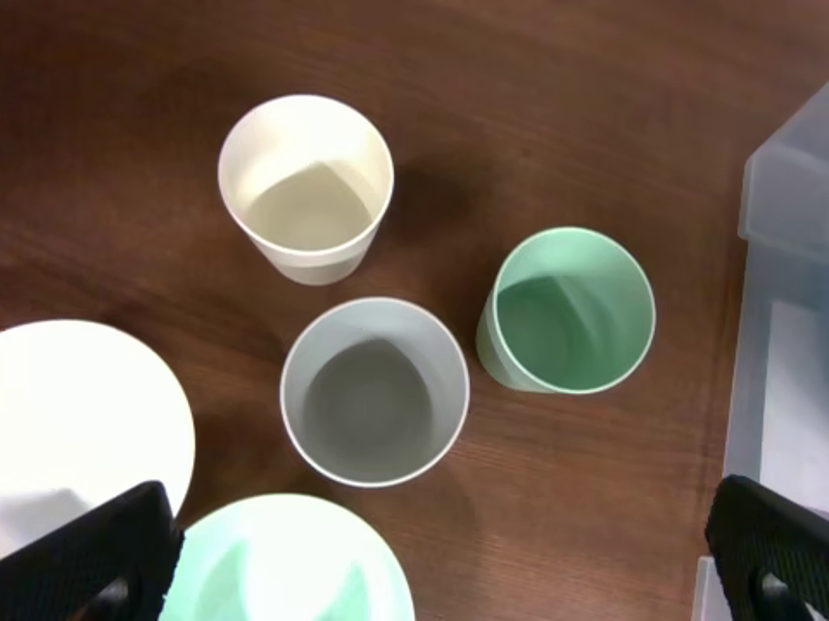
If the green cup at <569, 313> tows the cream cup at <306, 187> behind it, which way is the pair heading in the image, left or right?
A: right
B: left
A
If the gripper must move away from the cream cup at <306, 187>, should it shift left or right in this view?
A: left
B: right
B
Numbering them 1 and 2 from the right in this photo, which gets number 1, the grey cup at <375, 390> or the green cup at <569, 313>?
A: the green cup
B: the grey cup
A
